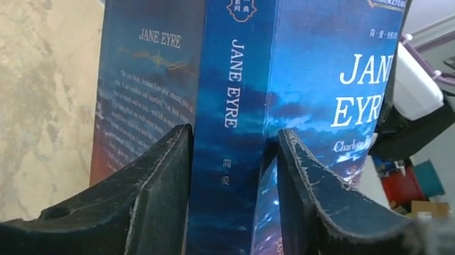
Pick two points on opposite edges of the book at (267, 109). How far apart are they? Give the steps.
Physical span: about 15.3 cm
Opposite edges: (99, 72), (372, 133)
Span in pixels = sqrt((372 - 99)^2 + (133 - 72)^2) = 280 px
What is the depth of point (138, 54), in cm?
18.8
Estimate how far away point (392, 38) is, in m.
0.18
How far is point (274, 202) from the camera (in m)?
0.15
